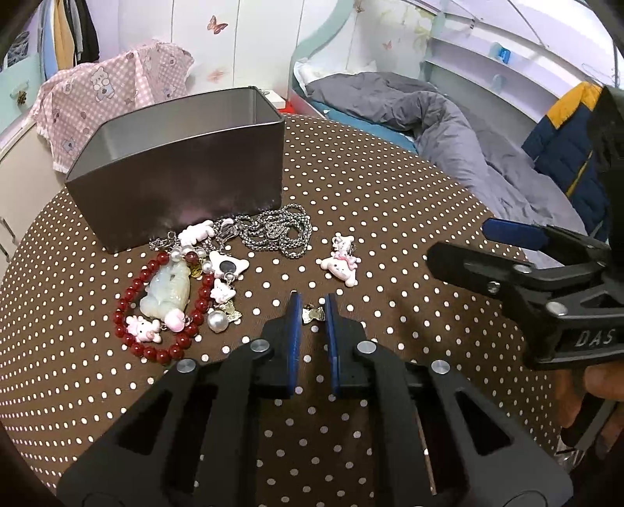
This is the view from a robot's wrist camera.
Of the pair pixel column 311, row 97 and pixel column 257, row 268, the one farther out is pixel column 311, row 97.
The distance from the camera to pixel column 299, row 93 comes out to fifty inches.
Comparing how far pixel column 476, row 386 and pixel column 485, row 315 are from the camera, the farther is pixel column 485, row 315.
The segment joining pixel column 238, row 282 and pixel column 311, row 97 has a length of fifty-two inches.
The depth of pixel column 238, row 282 is five inches.
Pixel column 260, row 126 lies at roughly five inches from the camera.
The vector from pixel column 299, row 93 to pixel column 485, row 315 has a length of fifty-nine inches.
